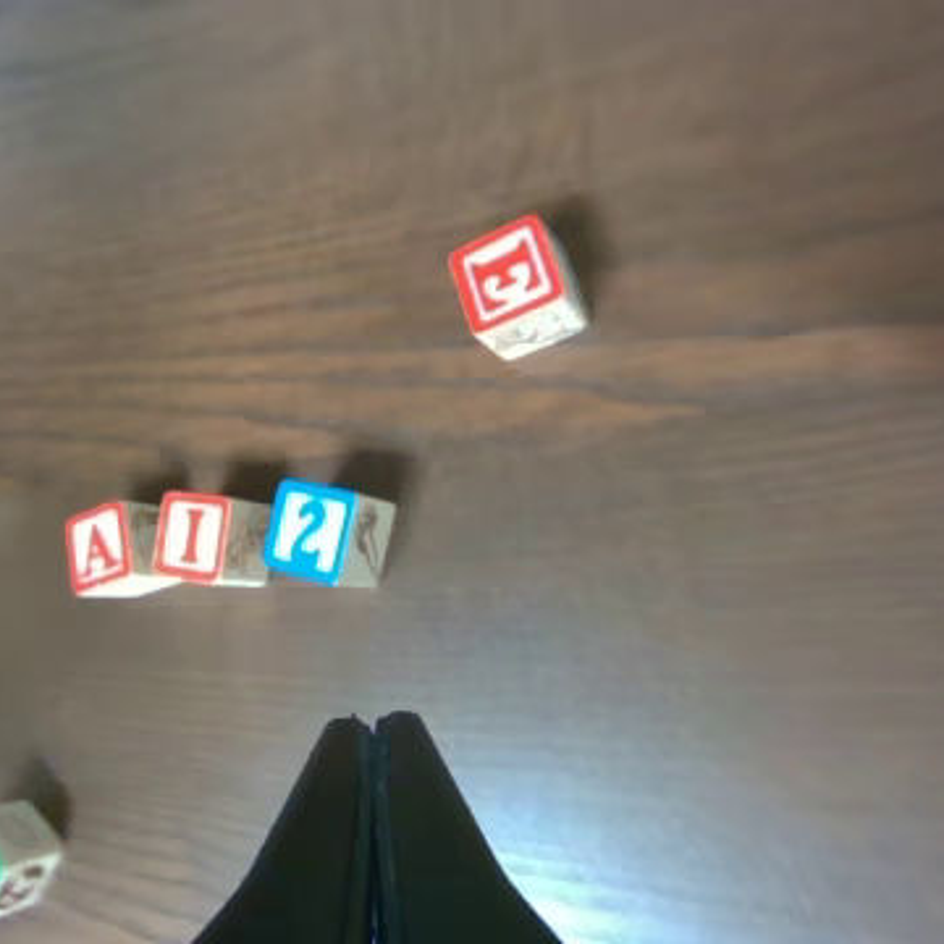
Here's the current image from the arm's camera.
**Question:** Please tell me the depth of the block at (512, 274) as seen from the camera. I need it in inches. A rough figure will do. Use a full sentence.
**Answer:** In camera coordinates, the block at (512, 274) has a depth of 10 in.

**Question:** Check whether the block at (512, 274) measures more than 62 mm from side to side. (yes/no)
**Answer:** no

